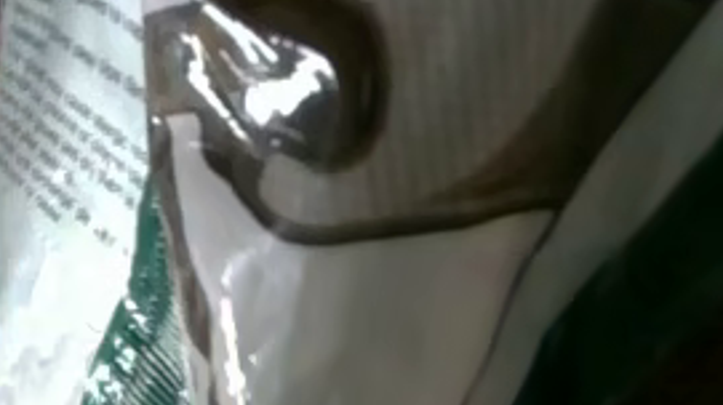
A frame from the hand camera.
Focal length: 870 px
[request] What's the distance to the spot at pixel (54, 353) from the camera position? Answer in a sentence.
[reply] The picture puts the spot at pixel (54, 353) at a depth of 12.4 cm.
[request] What's the distance to the spot at pixel (510, 83) from the camera position? Answer in a sentence.
[reply] The picture puts the spot at pixel (510, 83) at a depth of 5.1 cm.
[request] What's the distance to the spot at pixel (268, 177) from the camera position? Answer in a sentence.
[reply] The picture puts the spot at pixel (268, 177) at a depth of 5.3 cm.
[request] What's the distance to the spot at pixel (398, 153) from the camera position? Answer in a sentence.
[reply] The picture puts the spot at pixel (398, 153) at a depth of 5.1 cm.
[request] What's the distance to the spot at pixel (33, 139) from the camera position? Answer in a sentence.
[reply] The picture puts the spot at pixel (33, 139) at a depth of 12.4 cm.
[request] What's the distance to the spot at pixel (156, 307) from the camera position? Answer in a sentence.
[reply] The picture puts the spot at pixel (156, 307) at a depth of 10.6 cm.
